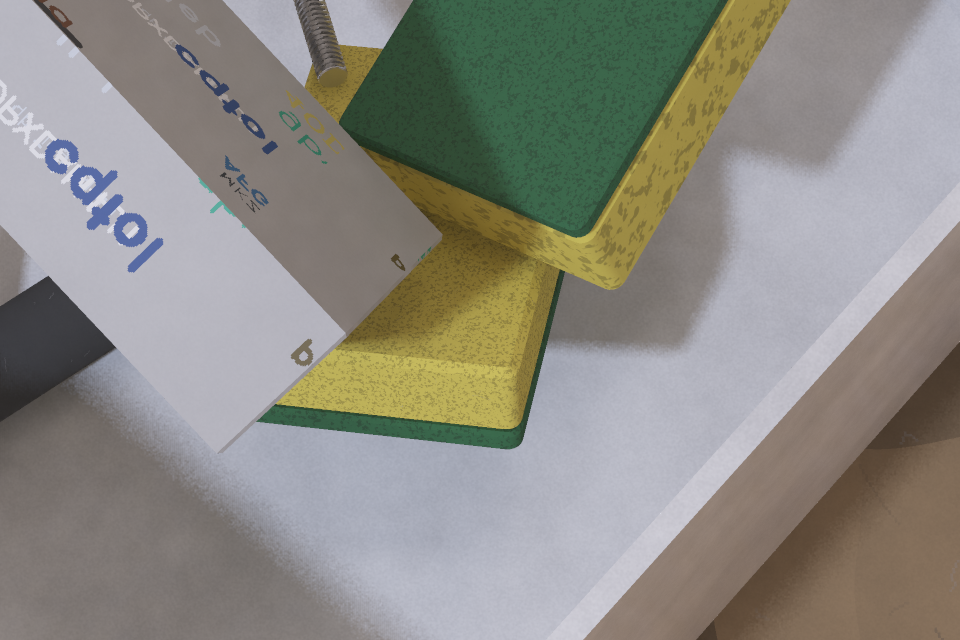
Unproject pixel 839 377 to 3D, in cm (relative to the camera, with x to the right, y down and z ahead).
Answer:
(8.0, 1.3, 82.7)

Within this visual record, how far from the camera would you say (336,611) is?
944mm

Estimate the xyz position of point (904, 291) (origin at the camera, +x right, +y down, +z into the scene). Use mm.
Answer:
(94, -6, 818)

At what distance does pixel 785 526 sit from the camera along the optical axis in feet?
3.096

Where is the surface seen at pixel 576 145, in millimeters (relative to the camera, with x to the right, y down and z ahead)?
(22, -40, 856)

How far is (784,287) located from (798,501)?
0.261ft

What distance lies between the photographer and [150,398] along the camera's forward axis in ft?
3.157

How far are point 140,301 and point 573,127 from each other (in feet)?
0.428

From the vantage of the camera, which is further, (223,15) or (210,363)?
(223,15)

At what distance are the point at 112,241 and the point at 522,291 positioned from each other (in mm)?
138

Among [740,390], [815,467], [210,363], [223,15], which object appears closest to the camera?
[210,363]

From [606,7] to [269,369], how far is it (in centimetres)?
14.7

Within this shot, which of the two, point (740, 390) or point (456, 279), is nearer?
point (456, 279)

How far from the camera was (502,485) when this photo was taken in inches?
37.80

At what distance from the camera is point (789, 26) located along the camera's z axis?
3.337ft

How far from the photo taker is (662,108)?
0.859m

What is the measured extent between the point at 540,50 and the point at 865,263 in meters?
0.158

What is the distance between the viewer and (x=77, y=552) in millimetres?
945

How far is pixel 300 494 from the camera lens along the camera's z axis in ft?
3.134

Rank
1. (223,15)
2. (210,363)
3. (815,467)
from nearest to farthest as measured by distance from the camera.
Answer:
(210,363) < (223,15) < (815,467)

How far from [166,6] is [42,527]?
178 millimetres

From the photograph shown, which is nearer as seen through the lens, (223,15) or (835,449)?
(223,15)

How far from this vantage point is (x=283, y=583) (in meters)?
0.946
